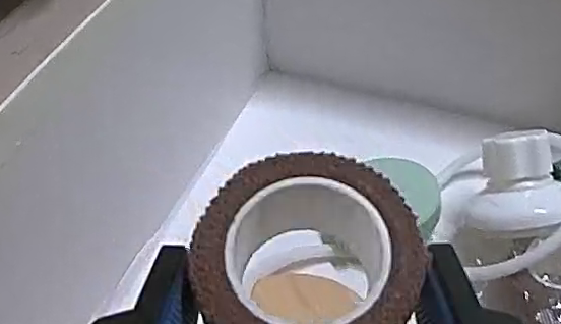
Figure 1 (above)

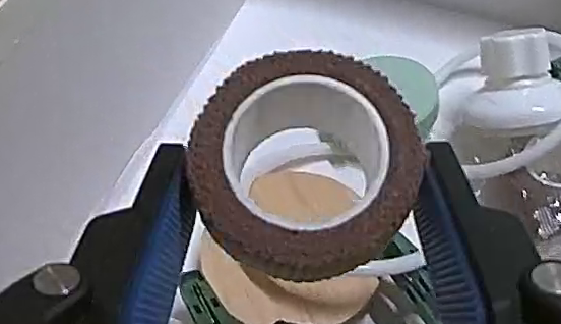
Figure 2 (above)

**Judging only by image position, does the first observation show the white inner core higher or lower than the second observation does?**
lower

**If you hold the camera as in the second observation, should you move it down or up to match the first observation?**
up

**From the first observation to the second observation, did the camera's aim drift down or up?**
down

